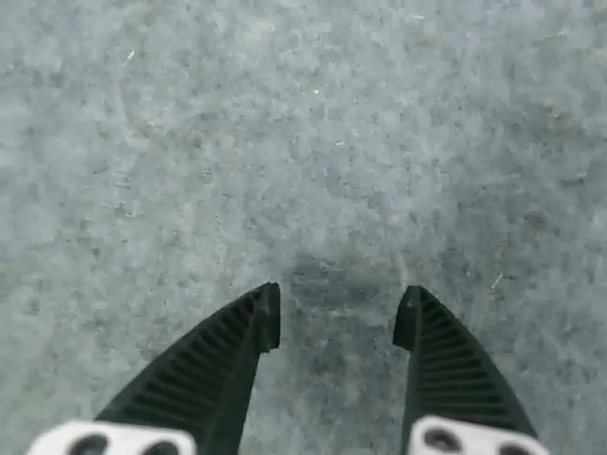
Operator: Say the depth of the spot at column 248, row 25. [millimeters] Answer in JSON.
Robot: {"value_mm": 158}
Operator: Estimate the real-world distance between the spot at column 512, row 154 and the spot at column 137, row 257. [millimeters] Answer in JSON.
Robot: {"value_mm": 132}
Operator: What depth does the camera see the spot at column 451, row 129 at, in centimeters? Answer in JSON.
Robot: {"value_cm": 15}
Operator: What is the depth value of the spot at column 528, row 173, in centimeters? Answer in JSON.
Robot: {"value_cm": 15}
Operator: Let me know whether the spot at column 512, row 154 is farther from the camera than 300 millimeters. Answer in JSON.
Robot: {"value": false}
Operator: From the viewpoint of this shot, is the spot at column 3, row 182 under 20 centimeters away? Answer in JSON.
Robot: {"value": true}
